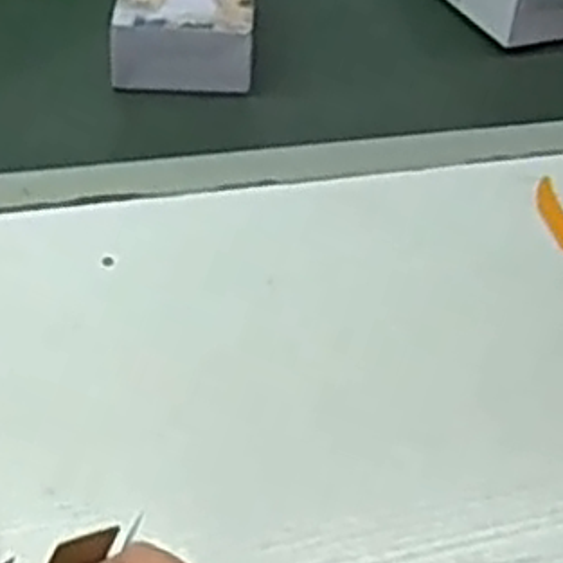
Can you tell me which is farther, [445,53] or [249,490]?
[445,53]

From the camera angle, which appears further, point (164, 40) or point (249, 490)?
point (164, 40)

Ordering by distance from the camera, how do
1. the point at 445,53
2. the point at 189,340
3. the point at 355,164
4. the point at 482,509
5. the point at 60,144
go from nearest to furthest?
the point at 482,509 → the point at 189,340 → the point at 355,164 → the point at 445,53 → the point at 60,144

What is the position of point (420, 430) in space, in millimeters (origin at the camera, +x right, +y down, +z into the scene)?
(73, 78, 623)

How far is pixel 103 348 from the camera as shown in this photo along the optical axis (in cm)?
64.0

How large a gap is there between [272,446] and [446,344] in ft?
0.397

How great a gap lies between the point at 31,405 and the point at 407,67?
15.43 inches

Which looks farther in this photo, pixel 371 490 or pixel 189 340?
pixel 189 340

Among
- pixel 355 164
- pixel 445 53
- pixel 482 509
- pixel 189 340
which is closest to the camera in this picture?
pixel 482 509

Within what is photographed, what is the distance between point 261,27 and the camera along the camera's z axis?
0.858 m

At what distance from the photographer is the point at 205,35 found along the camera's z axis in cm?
79.1

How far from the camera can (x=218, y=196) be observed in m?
0.726

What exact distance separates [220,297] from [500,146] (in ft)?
0.757

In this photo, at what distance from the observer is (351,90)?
826mm

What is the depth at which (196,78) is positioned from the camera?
807 millimetres

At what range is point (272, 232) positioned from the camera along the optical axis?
71.1 cm

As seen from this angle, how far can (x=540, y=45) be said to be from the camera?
0.866 meters

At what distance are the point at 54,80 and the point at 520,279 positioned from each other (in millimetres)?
463

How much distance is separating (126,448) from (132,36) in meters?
0.311

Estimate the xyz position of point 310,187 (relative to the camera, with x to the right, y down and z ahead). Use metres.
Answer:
(0.018, -0.059, 0.737)

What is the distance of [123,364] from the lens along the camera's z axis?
63.4 cm

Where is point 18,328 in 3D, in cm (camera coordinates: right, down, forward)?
(-14.2, 2.5, 64.0)

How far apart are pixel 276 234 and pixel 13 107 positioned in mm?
363
